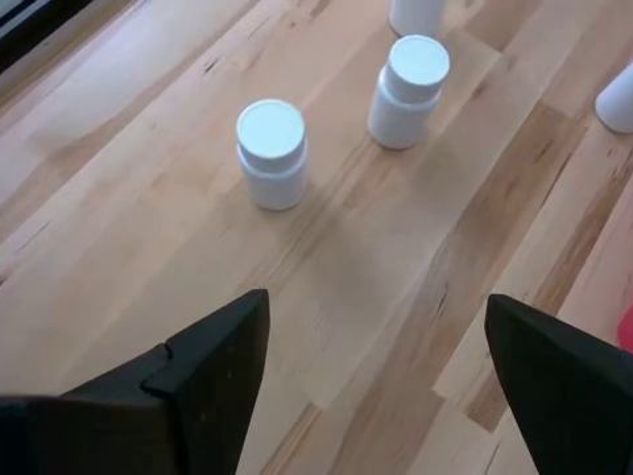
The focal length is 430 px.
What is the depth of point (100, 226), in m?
0.27
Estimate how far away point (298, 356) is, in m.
0.26
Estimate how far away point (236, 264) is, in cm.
27.0
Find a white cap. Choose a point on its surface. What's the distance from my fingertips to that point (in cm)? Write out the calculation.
Where the fingertips would meet: at (385, 316), depth ≈ 11.0 cm
White cap: at (271, 123), depth ≈ 22.3 cm
Forward = object depth − fingertip depth = 22.3 − 11.0 = 11.3 cm
Right of the fingertips ≈ -4.9 cm
Down from the fingertips ≈ -8.1 cm
Distance = √(forward² + right² + down²) = √(11.3² + (-4.9)² + (-8.1)²) = 14.7 cm
